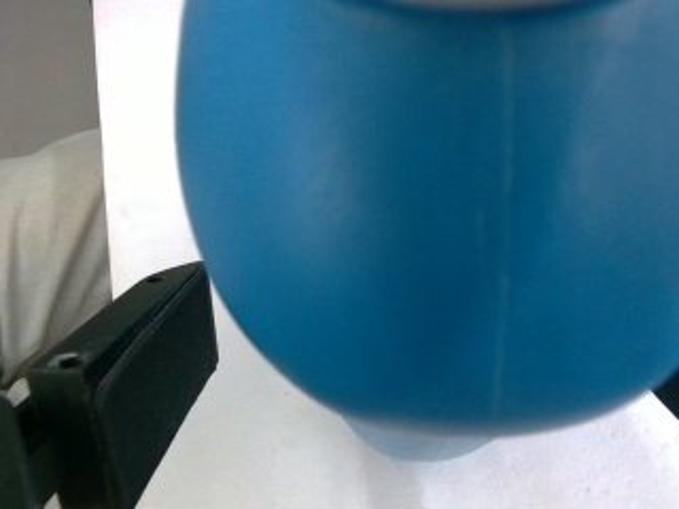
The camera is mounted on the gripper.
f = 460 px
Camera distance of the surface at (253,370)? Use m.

0.195

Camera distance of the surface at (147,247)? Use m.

0.225

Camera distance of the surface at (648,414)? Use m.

0.168

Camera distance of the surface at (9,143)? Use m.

1.169

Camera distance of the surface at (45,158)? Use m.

0.420

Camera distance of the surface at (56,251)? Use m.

0.402

